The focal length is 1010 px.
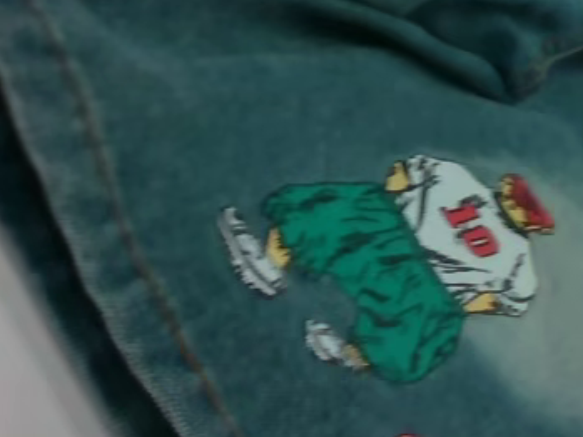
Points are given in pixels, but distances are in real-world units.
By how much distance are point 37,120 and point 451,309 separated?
13.0cm

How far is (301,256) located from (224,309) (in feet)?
0.116

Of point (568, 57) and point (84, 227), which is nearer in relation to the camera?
point (84, 227)

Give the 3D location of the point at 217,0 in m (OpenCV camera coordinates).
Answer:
(-0.021, -0.061, 0.287)

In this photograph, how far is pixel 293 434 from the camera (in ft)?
0.726

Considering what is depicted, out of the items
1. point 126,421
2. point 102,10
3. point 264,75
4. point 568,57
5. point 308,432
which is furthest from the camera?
point 568,57

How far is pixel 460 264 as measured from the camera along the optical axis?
303 millimetres

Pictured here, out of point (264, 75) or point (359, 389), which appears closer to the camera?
point (359, 389)

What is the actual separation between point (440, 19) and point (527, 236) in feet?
0.272

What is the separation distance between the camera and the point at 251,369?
0.224m

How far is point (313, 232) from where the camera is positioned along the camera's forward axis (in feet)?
0.872

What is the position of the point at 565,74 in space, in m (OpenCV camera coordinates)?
(0.120, -0.063, 0.438)

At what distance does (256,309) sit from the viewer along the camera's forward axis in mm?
235

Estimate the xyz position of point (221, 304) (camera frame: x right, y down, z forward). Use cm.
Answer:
(-1.6, 1.9, 22.9)

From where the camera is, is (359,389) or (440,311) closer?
(359,389)

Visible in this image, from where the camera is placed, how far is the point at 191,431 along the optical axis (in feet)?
0.675

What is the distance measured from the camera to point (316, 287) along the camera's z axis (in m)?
0.255

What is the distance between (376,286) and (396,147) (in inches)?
2.38

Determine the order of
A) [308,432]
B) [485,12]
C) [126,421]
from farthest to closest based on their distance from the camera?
[485,12], [308,432], [126,421]

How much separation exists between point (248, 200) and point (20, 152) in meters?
0.058

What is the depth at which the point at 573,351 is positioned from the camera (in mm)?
317

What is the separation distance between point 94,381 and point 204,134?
76 millimetres

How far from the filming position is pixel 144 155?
0.235m
